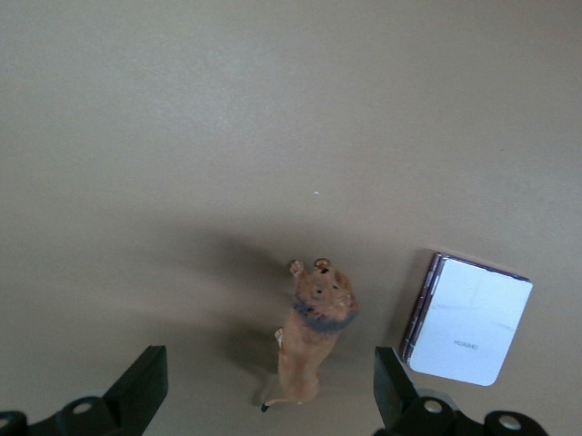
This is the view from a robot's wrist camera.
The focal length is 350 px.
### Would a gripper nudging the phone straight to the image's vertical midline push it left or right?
Left

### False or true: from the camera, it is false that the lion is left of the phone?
False

